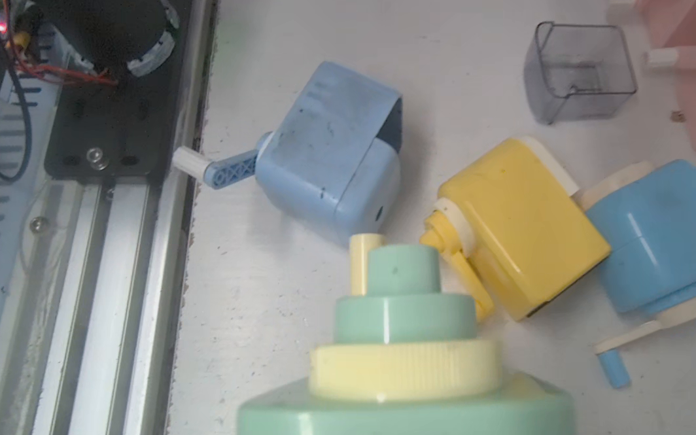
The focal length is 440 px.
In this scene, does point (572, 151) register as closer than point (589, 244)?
No

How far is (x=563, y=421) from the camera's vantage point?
5.7 cm

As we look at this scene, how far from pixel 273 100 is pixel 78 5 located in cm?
11.8

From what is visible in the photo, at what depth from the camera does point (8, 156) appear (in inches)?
11.94

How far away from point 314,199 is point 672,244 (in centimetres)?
18.8

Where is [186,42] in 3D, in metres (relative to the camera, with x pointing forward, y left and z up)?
(0.333, 0.114, 0.116)

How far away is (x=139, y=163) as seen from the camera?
0.945 ft

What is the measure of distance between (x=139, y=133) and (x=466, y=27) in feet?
0.81

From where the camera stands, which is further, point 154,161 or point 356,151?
point 154,161

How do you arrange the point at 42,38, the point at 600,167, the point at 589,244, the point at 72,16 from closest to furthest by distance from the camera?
1. the point at 589,244
2. the point at 72,16
3. the point at 600,167
4. the point at 42,38

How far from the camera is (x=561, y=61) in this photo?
0.32 m

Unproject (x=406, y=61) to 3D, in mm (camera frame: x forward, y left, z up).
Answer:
(332, -46, 107)

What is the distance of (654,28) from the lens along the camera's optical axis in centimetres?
31.4

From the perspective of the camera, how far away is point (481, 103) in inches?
12.40

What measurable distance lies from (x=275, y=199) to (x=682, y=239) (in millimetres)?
220

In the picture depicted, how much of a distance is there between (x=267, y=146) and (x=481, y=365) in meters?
0.21

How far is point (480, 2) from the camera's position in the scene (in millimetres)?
350

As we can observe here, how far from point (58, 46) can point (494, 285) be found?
1.059ft

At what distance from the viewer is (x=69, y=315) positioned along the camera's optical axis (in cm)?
26.6

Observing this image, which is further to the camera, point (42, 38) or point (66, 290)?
point (42, 38)

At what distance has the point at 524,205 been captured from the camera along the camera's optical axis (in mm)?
235

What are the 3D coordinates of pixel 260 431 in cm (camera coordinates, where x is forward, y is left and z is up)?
(5.9, 1.2, -2.8)

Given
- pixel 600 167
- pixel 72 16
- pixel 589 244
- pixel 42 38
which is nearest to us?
pixel 589 244
